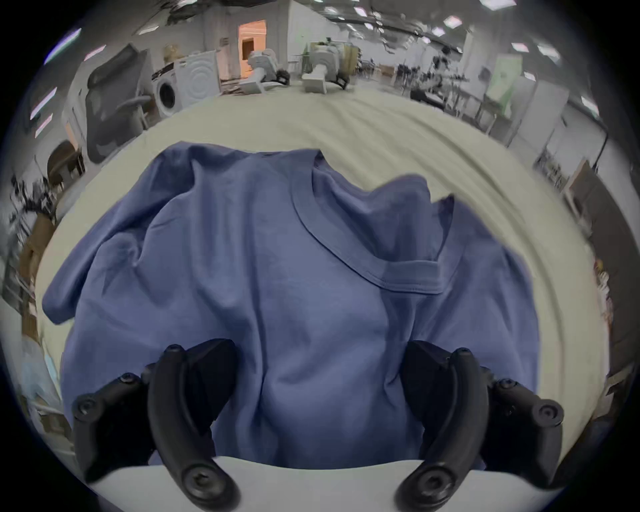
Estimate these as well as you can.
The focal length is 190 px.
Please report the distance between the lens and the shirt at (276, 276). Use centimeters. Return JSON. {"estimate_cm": 13.8}
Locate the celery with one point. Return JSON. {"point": null}
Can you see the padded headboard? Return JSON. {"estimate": false}
